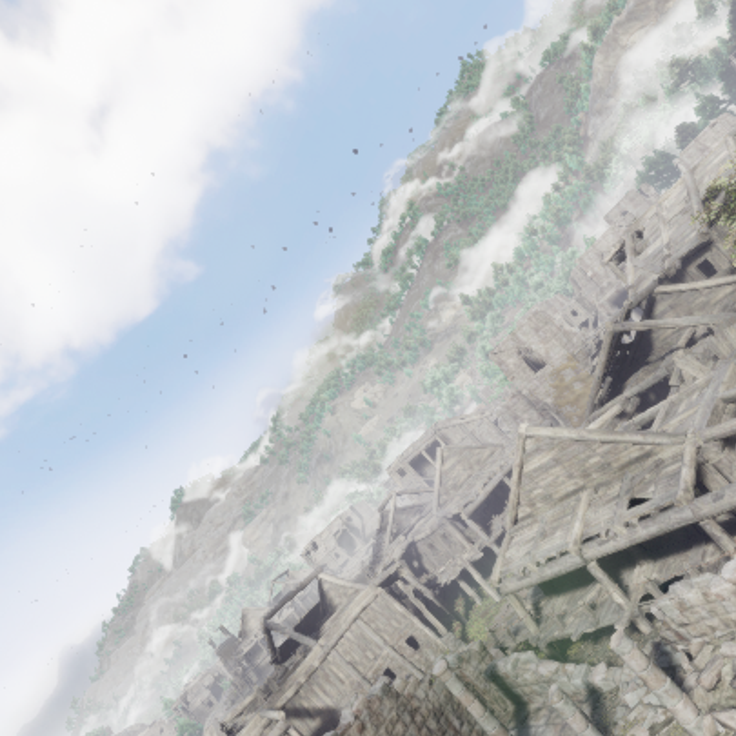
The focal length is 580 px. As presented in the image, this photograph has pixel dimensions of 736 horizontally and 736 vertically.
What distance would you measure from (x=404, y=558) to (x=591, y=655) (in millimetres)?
25083

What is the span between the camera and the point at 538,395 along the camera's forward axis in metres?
53.7

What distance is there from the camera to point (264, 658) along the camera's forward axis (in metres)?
70.6

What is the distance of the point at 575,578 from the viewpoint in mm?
22205

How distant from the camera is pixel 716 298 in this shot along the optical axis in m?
28.5

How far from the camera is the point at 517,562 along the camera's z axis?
21.6 meters

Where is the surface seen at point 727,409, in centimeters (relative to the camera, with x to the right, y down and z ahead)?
(1132, 142, 1844)

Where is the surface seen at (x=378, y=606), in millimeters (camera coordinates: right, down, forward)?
(668, 14257, 33250)

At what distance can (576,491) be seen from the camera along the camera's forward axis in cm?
2090

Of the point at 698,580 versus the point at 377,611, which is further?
the point at 377,611

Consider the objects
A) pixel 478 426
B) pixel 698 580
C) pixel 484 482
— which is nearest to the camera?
pixel 698 580

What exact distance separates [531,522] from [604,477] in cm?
391

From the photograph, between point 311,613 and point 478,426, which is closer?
point 311,613

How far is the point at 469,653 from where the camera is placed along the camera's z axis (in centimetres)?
2112

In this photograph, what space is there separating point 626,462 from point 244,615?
221ft

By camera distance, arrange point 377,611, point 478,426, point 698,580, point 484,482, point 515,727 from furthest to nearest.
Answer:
point 478,426, point 484,482, point 377,611, point 515,727, point 698,580

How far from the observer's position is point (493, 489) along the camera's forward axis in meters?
38.4

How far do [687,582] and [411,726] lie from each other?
1041 cm

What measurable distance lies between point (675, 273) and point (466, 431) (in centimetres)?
3523

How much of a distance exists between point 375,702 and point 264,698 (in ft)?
45.3

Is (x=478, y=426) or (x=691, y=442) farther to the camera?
(x=478, y=426)

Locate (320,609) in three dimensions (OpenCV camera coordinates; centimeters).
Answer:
(-330, 1714, 3929)

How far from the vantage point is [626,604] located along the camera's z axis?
18.3 meters
